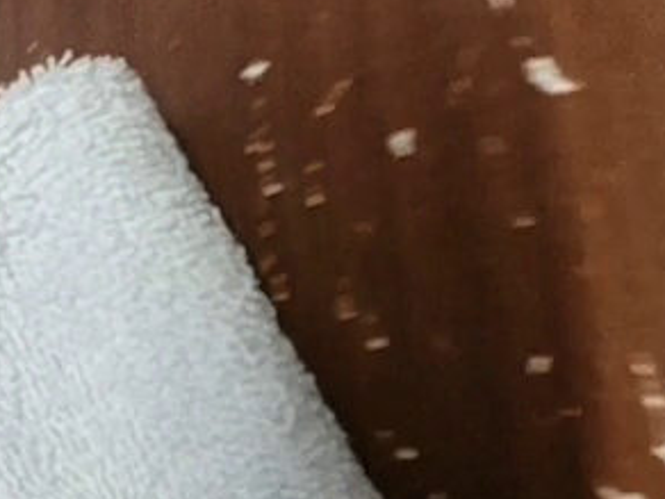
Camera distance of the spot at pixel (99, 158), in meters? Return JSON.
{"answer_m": 0.101}

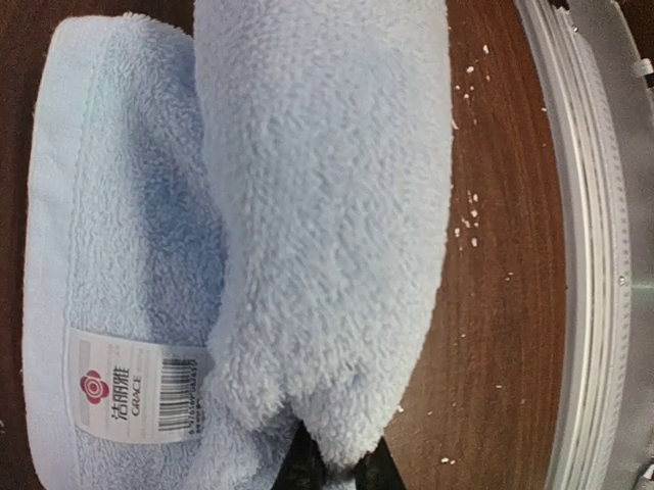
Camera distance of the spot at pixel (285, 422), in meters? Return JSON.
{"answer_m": 0.075}

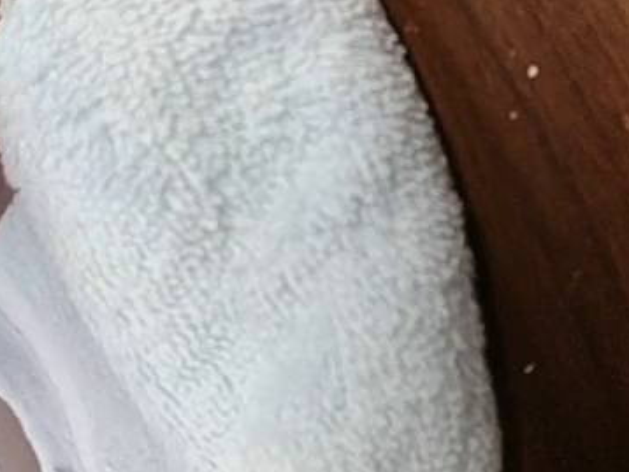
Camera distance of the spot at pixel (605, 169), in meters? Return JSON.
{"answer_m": 0.067}

